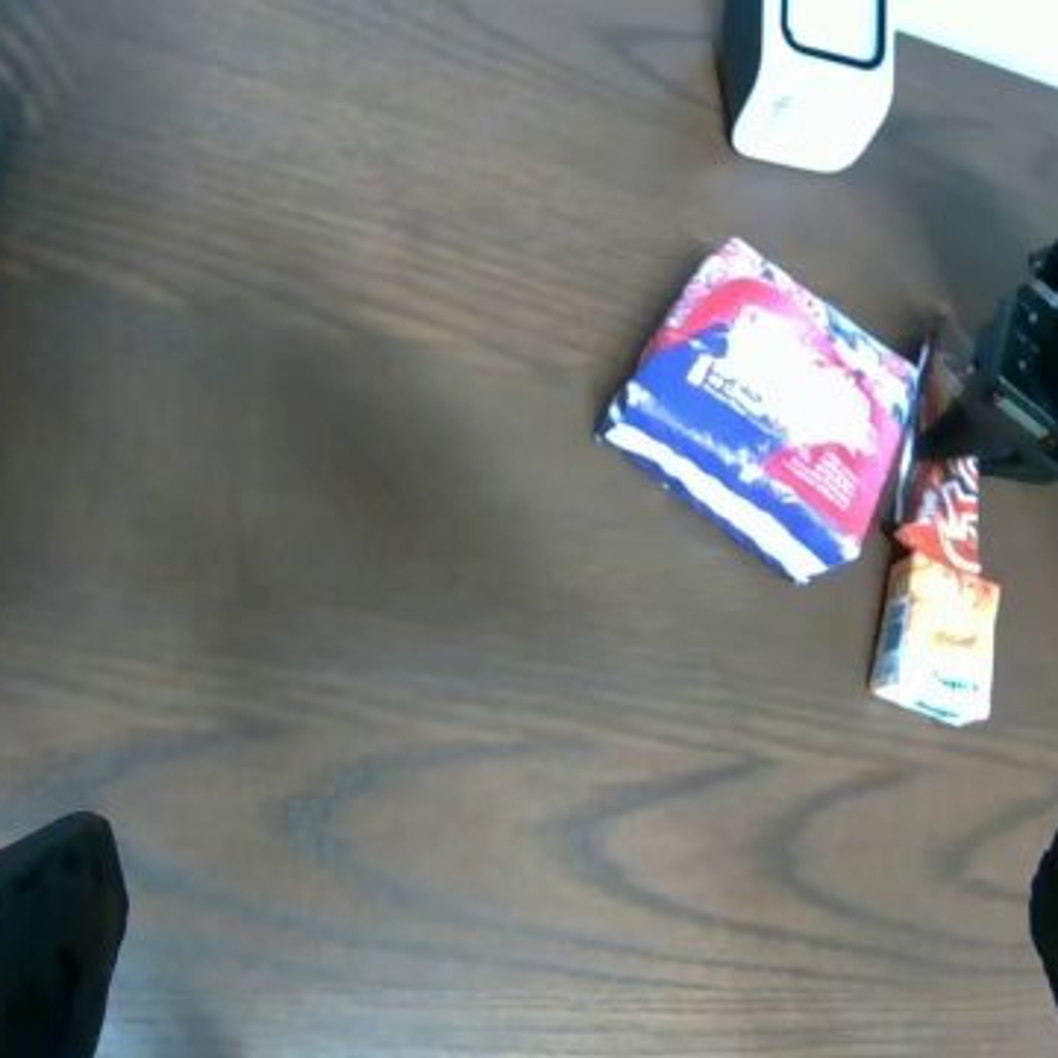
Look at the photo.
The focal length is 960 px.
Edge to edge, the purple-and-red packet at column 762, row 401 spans 14 cm.
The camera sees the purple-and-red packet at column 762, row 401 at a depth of 46 cm.
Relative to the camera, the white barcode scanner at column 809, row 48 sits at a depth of 52 cm.
